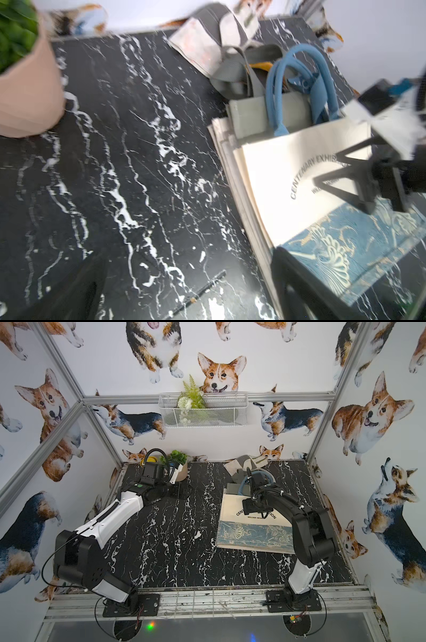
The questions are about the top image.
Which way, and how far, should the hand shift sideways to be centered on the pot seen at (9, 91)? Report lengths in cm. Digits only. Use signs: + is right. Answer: -17.0
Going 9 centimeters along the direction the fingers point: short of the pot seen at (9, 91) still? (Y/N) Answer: Y.
